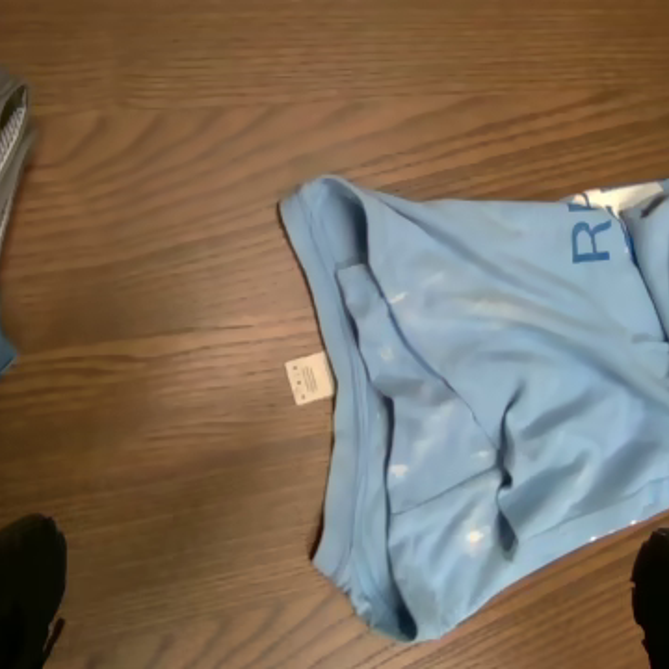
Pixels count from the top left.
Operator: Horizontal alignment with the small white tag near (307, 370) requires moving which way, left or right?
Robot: left
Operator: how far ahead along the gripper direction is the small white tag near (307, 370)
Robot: 237 mm
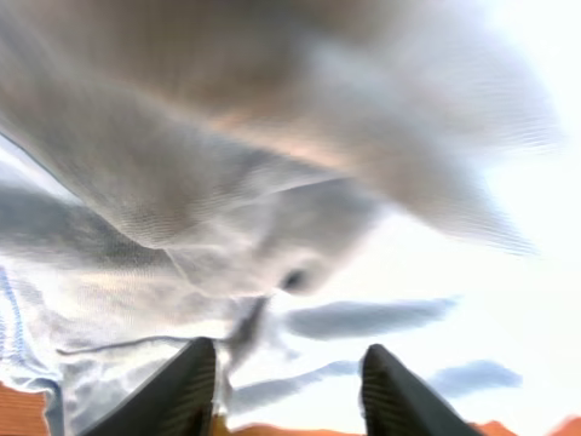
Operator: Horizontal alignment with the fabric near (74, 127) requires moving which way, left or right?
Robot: left
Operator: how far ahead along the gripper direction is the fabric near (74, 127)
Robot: 26 mm
